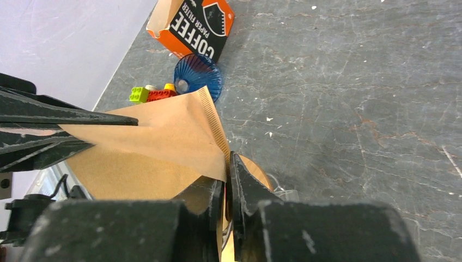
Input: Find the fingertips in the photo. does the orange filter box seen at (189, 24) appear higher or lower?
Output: Higher.
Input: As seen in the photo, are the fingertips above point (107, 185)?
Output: Yes.
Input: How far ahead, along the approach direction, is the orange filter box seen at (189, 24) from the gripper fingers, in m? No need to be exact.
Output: 0.30 m.
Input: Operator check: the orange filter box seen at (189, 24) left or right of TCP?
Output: Left.
